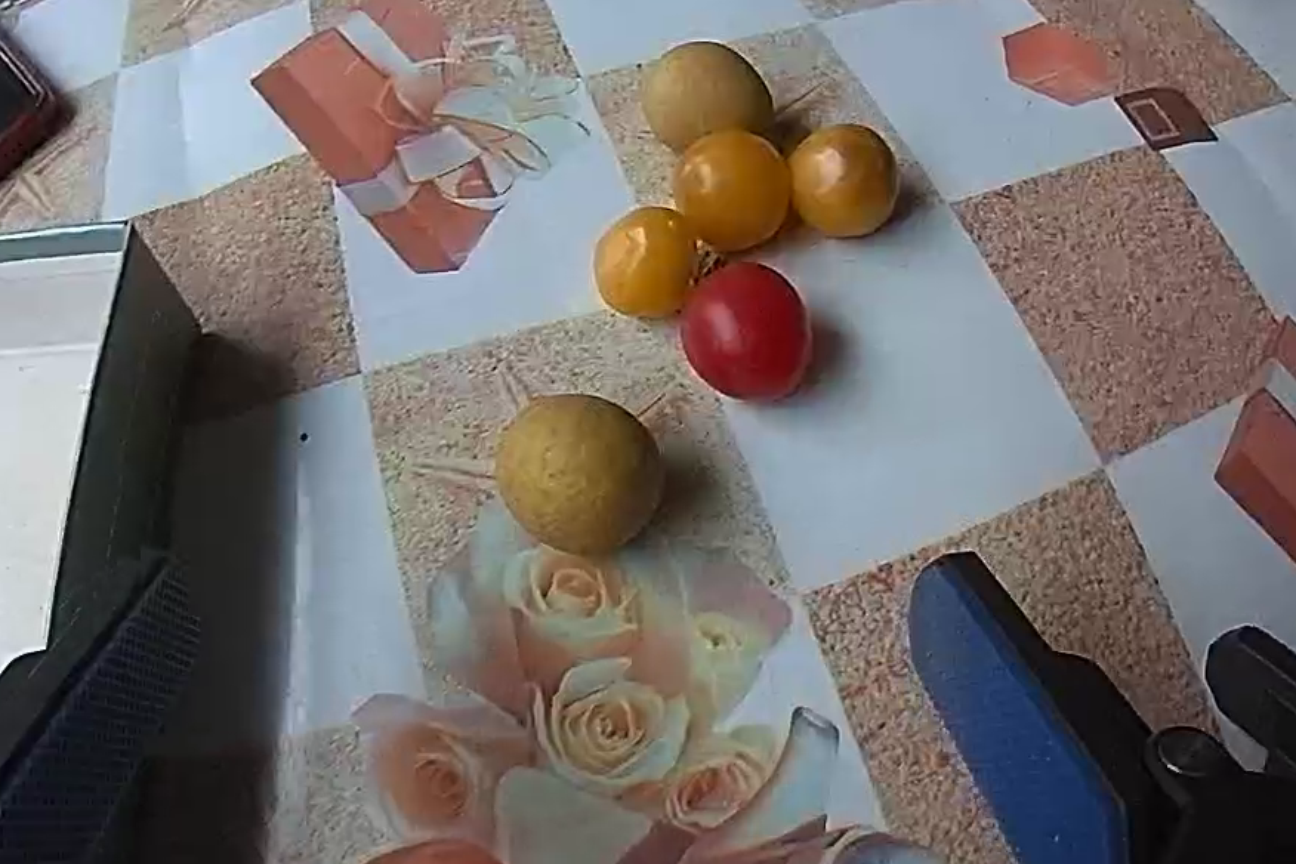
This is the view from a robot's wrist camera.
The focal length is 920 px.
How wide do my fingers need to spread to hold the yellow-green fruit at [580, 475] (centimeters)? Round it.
3 cm.
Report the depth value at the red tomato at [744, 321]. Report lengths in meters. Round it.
0.15 m.
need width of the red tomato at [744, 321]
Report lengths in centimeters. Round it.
2 cm.
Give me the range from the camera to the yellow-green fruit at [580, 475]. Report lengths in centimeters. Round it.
14 cm.
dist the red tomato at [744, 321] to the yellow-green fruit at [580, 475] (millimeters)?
40 mm.
